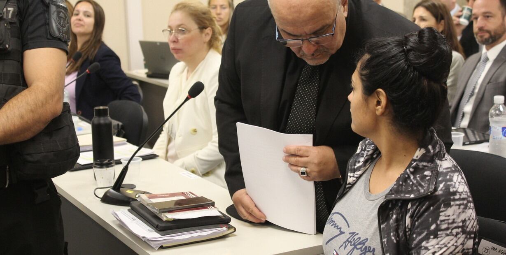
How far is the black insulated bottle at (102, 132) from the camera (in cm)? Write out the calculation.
Edge pixels: (98, 106), (102, 166)
True span ≈ 25.1 cm
Apparent span = √((102 - 98)² + (166 - 106)²) = 60 px
Focal length ≈ 520 px
Depth = focal length · true span / apparent span = 520 · 25.1 / 60 = 217.5 cm
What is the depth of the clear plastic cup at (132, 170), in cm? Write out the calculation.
Edge pixels: (137, 156), (137, 185)
True span ≈ 12.7 cm
Apparent span = 185 - 156 = 29 px
Depth = focal length · true span / apparent span = 520 · 12.7 / 29 = 227.7 cm
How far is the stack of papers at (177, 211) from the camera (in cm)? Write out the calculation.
Edge pixels: (137, 198), (221, 214)
True span ≈ 27.1 cm
Apparent span = √((221 - 137)² + (214 - 198)²) = 86 px
Depth = focal length · true span / apparent span = 520 · 27.1 / 86 = 163.9 cm
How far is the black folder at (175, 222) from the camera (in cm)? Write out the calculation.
Edge pixels: (130, 208), (230, 221)
True span ≈ 31.0 cm
Apparent span = √((230 - 130)² + (221 - 208)²) = 101 px
Depth = focal length · true span / apparent span = 520 · 31.0 / 101 = 159.6 cm
